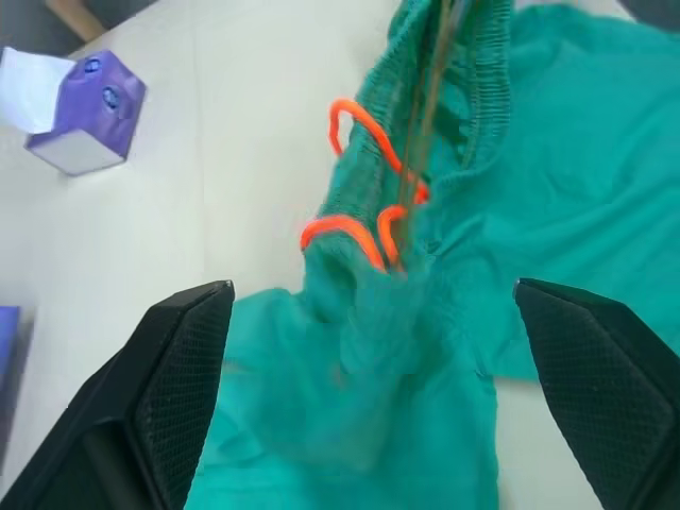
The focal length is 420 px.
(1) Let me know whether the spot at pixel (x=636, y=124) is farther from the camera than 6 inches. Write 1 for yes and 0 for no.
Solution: 1
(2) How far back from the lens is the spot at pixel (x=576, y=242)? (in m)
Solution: 0.222 metres.
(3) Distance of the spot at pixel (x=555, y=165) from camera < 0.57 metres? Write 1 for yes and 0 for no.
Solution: 1
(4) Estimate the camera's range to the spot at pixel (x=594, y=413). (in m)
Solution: 0.072 metres.
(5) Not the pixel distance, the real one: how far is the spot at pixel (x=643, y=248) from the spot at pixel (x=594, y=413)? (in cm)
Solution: 18.3 centimetres.
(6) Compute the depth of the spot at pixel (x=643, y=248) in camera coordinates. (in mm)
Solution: 212 millimetres.
